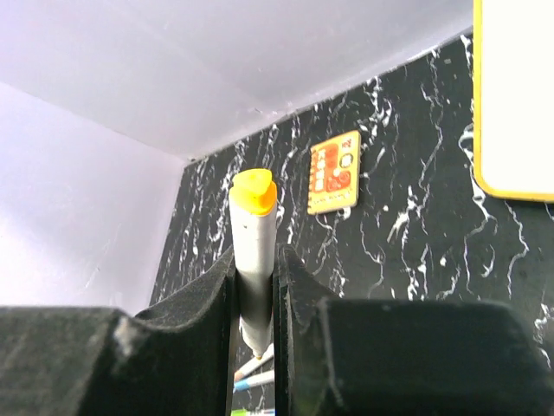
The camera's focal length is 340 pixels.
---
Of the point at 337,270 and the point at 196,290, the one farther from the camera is the point at 337,270.
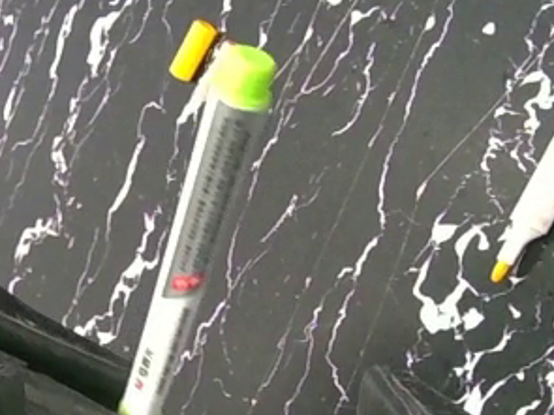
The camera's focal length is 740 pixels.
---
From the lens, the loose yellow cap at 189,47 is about 39.1 cm away.
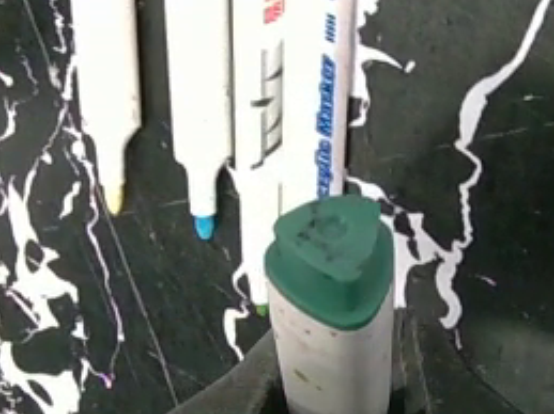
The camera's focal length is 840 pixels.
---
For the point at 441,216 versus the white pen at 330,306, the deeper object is the point at 441,216.
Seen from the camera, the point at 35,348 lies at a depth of 23.8 cm.
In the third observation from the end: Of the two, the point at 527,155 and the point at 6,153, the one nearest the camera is the point at 527,155.
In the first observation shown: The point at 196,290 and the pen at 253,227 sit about 2.3 cm from each other.
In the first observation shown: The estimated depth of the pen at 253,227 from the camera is 9.7 cm.
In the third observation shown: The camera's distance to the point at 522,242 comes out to 16.1 cm.
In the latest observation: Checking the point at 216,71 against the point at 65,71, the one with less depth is the point at 216,71.
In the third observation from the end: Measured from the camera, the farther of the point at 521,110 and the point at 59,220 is the point at 59,220.
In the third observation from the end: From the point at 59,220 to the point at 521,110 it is 81.9 cm.
